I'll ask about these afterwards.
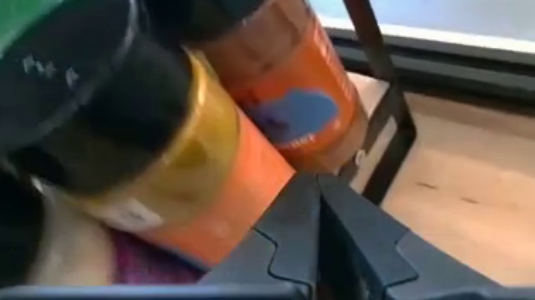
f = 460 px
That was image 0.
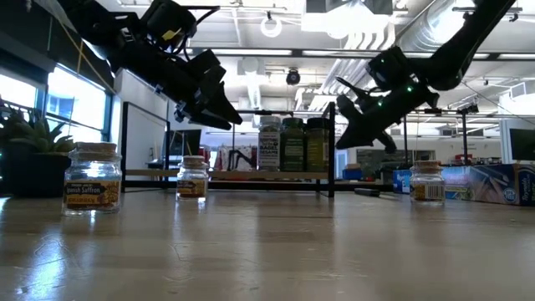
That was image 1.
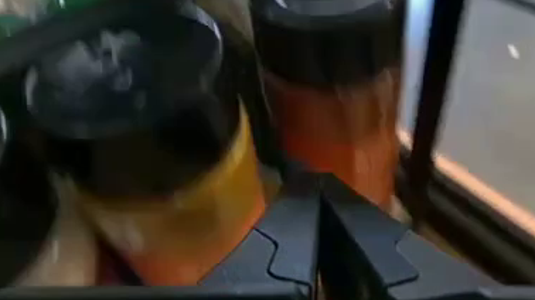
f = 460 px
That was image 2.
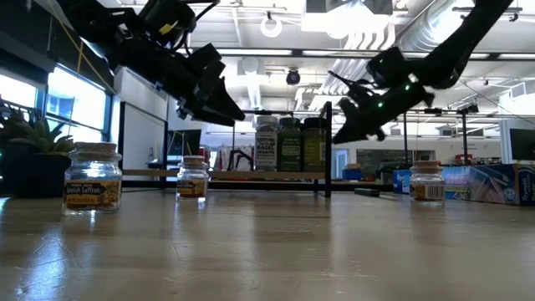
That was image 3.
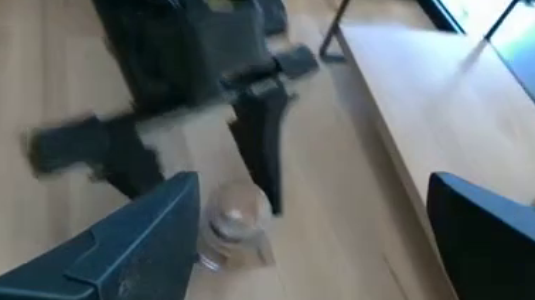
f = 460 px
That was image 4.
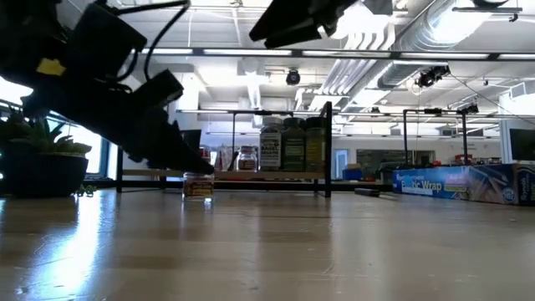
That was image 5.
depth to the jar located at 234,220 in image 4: 11 inches
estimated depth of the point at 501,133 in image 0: 8 inches
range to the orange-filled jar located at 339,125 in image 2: 5 inches
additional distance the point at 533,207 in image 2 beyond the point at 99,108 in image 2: 40 inches
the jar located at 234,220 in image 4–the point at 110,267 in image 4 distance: 9 inches
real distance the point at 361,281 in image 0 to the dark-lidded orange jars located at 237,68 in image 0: 3 inches
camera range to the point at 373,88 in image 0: 8 inches
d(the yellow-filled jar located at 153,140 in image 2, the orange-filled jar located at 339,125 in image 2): 2 inches
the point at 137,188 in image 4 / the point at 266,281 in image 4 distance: 5 inches
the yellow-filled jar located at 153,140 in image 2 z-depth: 4 inches
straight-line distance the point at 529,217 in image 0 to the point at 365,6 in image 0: 4 inches
